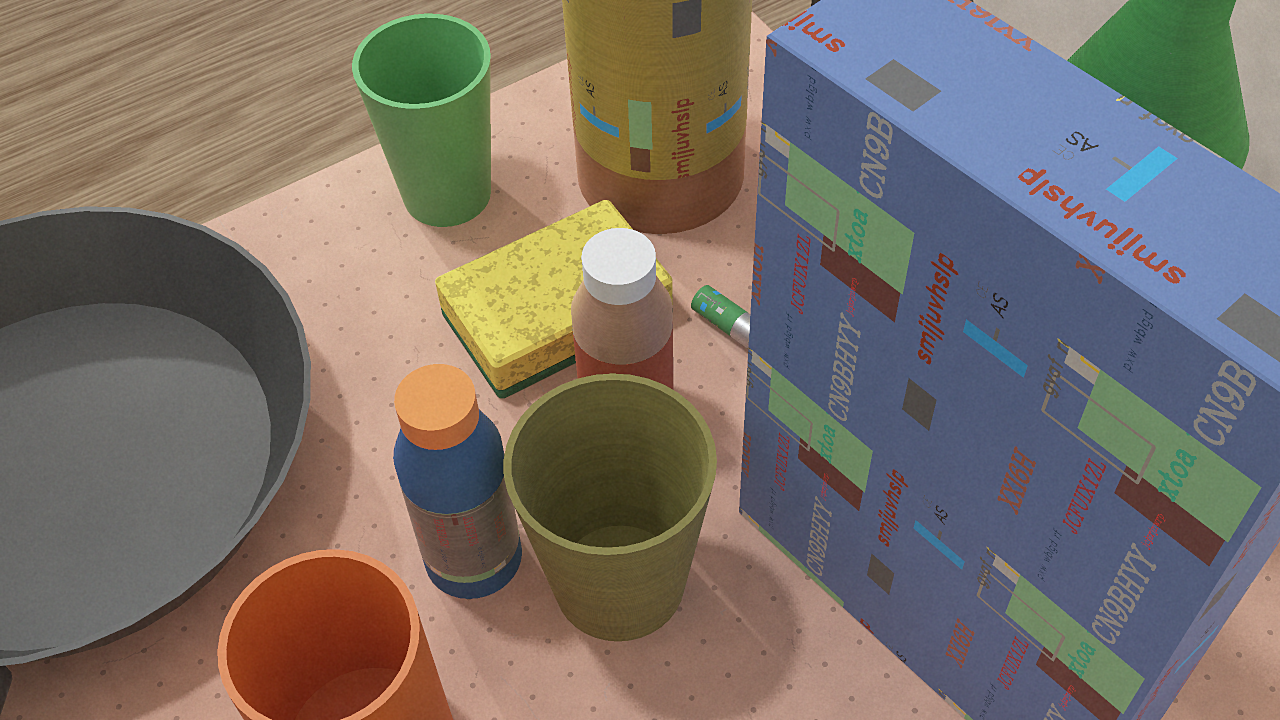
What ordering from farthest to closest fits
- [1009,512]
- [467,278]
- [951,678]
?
[467,278] > [951,678] > [1009,512]

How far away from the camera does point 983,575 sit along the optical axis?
509mm

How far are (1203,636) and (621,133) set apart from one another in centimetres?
34.8

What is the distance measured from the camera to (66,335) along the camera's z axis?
0.71 m

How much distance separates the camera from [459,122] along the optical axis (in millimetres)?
688

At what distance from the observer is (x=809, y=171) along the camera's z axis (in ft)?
1.47

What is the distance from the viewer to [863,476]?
1.759 ft

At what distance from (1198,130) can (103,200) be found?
176.5cm

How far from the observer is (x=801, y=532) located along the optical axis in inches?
23.91

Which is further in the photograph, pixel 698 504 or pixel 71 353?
pixel 71 353

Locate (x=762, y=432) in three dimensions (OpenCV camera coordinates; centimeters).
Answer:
(4.9, 2.9, 58.1)

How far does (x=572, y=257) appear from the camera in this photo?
70.1 centimetres

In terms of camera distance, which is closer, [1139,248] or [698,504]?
[1139,248]

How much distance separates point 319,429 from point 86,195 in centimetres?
147.3

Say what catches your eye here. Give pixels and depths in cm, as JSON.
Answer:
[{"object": "sponge", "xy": [525, 300], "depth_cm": 68.6}]

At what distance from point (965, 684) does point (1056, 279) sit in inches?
9.25

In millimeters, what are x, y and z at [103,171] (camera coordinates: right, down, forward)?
(-742, -261, 2023)

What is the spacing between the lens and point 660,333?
611mm
